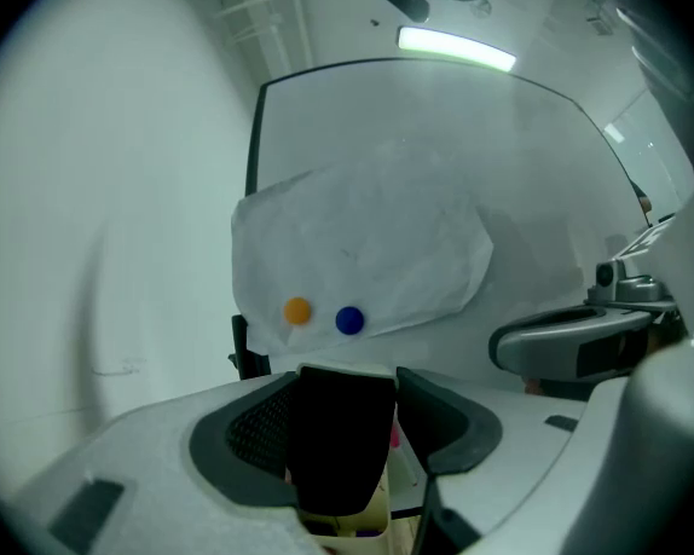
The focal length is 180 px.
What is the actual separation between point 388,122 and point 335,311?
0.296 meters

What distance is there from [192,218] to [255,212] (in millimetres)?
465

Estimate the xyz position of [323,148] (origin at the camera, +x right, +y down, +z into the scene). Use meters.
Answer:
(-0.034, -0.192, 0.238)

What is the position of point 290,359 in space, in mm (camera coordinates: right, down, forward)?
(-62, 91, 186)

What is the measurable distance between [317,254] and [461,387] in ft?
0.565

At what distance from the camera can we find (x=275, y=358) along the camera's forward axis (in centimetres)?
18.6

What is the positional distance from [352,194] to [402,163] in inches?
2.71

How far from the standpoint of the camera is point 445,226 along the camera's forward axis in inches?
6.96

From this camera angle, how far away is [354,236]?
194 mm

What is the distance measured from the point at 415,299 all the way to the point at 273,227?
7.01 inches

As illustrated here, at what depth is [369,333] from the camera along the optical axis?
182 millimetres

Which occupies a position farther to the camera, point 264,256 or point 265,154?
point 265,154

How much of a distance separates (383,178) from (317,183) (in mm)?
78

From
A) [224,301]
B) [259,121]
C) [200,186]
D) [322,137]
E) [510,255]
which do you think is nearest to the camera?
[510,255]

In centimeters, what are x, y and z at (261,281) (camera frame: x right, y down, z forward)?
(-9.8, 0.4, 19.8)

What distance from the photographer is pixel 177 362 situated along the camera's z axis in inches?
14.23

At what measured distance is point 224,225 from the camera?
18.10 inches

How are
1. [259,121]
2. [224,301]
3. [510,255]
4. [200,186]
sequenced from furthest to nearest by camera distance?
1. [200,186]
2. [224,301]
3. [259,121]
4. [510,255]

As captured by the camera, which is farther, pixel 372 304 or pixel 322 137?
pixel 322 137

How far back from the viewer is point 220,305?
41.5 centimetres

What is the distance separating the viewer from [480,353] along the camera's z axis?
0.168 m

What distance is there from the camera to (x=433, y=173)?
18.0 centimetres

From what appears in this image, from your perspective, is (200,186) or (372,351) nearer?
(372,351)
